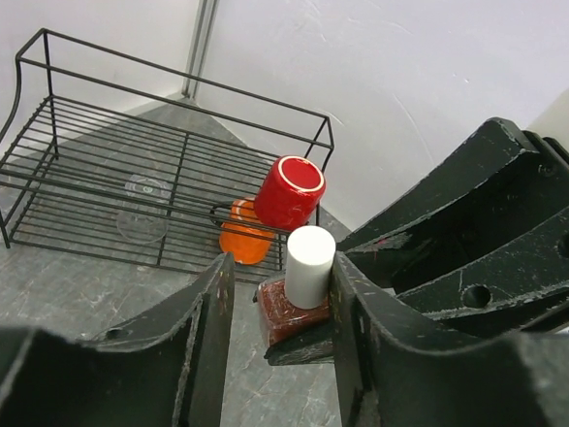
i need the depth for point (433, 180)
153 mm
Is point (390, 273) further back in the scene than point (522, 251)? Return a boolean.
true
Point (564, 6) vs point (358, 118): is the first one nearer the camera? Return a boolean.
true
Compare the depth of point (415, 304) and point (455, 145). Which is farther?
point (455, 145)
